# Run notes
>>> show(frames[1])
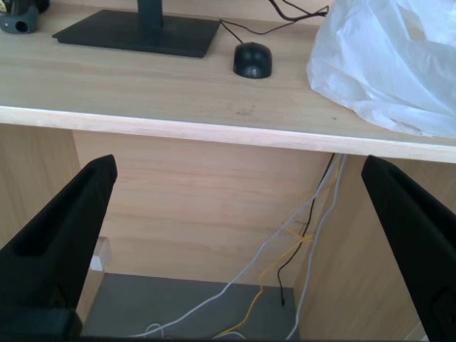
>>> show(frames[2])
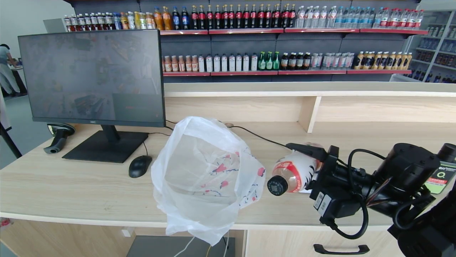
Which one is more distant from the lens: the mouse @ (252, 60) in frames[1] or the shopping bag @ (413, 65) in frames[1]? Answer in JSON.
{"estimate": "mouse"}
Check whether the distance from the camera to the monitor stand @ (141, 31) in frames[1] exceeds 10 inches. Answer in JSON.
{"estimate": true}
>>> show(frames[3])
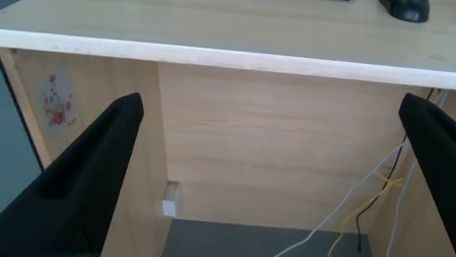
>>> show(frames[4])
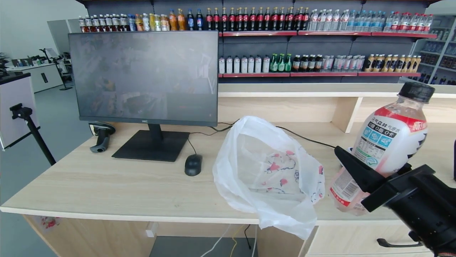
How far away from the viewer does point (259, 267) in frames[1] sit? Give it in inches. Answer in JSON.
{"estimate_in": 42.3}
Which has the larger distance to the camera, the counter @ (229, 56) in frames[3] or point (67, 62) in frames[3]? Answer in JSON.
{"estimate": "point (67, 62) in frames[3]"}
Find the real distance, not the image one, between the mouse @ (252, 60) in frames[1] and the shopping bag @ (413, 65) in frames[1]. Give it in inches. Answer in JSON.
{"estimate_in": 7.0}
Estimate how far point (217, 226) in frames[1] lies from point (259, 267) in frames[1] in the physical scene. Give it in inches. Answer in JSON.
{"estimate_in": 9.1}
